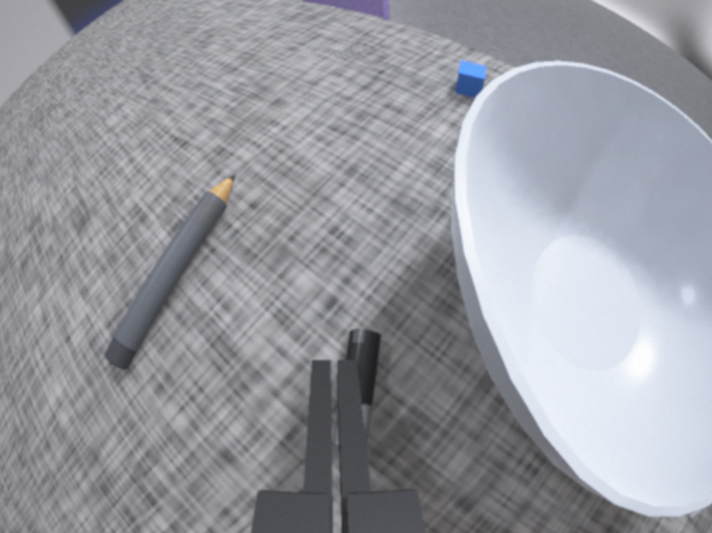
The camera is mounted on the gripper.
* **the battery at <367, 367> depth value (mm):** 133
* **far object the block at <470, 79> vs the marker at <167, 274>:** block
* **farther from viewpoint the bowl at <613, 283> vs the spot at pixel <118, 189>:** spot at pixel <118, 189>
* **closest to lens, the spot at pixel <302, 181> or the spot at pixel <575, 321>:** spot at pixel <575, 321>
* **camera range to the spot at pixel <196, 167> (mm):** 204
* **the marker at <167, 274> / the block at <470, 79> distance (mm):** 230
